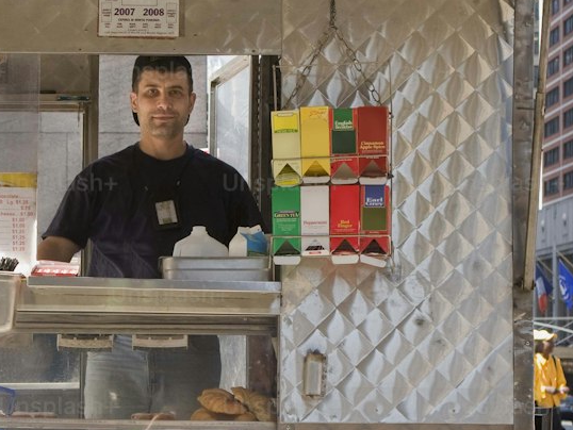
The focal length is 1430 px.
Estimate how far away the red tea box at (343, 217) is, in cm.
509.8
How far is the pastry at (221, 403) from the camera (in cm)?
528.1
